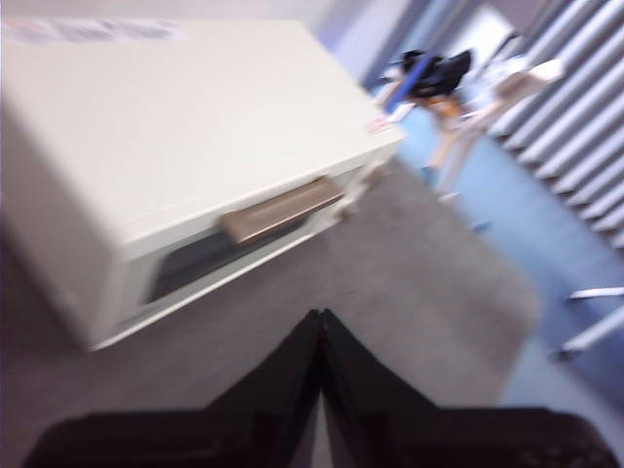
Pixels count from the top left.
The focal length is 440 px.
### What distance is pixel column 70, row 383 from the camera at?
Estimated at 394 mm.

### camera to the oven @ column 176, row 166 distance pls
Its depth is about 323 mm.

